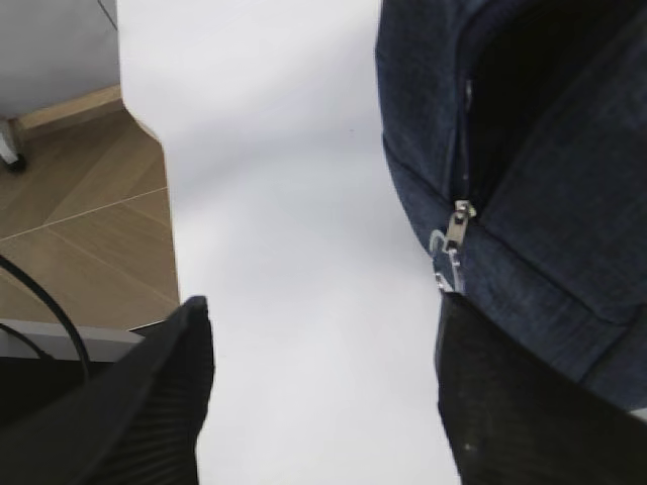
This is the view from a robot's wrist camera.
Of the point at [392, 285] and the point at [77, 16], which lies nearer to the camera? Format: JSON
Answer: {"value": "point at [392, 285]"}
What's the 3D distance the point at [209, 212] to the point at [77, 16] in inches? Format: JSON
Answer: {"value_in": 48.9}
Is the point at [235, 268] less than 23 inches out from the lens? Format: JSON
Answer: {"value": true}
What is the depth separation between the point at [292, 358] and the point at [209, 212], the farther of the two in inches? Format: JSON
Answer: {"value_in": 2.1}
How far away from the viewer does the point at [621, 204] sit in inches? Format: JSON
Answer: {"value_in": 4.3}
I'd like the distance from the camera to the point at [318, 433]. Report lengths in inches. Format: JSON
Answer: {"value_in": 8.7}
